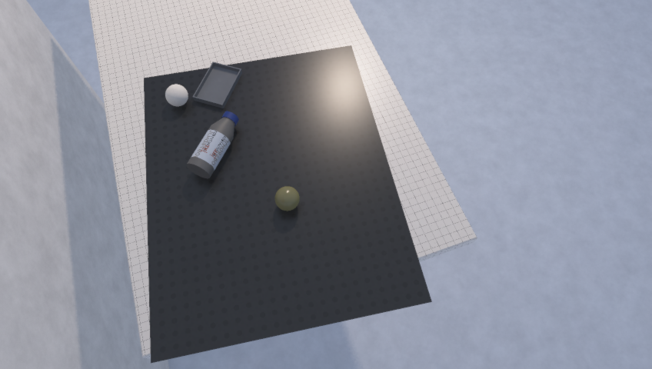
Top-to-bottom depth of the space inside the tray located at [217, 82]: 1.0 centimetres
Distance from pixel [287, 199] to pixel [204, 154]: 17.0 centimetres
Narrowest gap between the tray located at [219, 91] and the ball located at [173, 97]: 0.8 centimetres
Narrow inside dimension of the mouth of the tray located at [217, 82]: 6.0 centimetres
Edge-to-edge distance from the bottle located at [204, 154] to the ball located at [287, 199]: 12.4 centimetres
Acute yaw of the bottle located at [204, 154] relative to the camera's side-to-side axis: 68°
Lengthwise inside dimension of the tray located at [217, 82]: 9.2 centimetres
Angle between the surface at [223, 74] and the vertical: 90°
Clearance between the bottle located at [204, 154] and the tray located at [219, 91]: 3.3 centimetres
